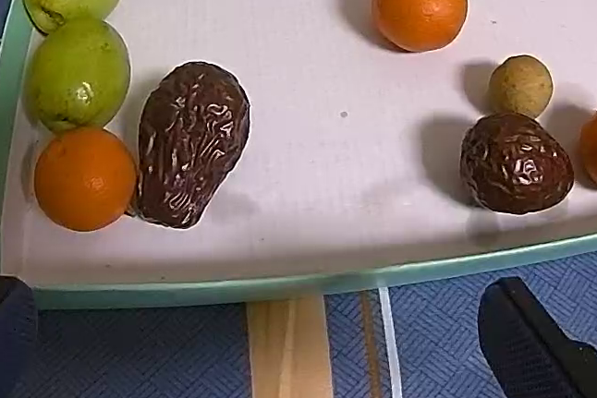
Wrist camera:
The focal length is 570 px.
Input: Poking the big wrinkly brown fruit at pixel [192, 156] so it drifts away from the orange at pixel [83, 179]: right or left side, as the camera sees it?
1. right 2. left
Output: 2
Input: If the orange at pixel [83, 179] were knocked directly away from the big wrinkly brown fruit at pixel [192, 156], would it slide toward the left or right edge of the picture?
1. left 2. right
Output: 1
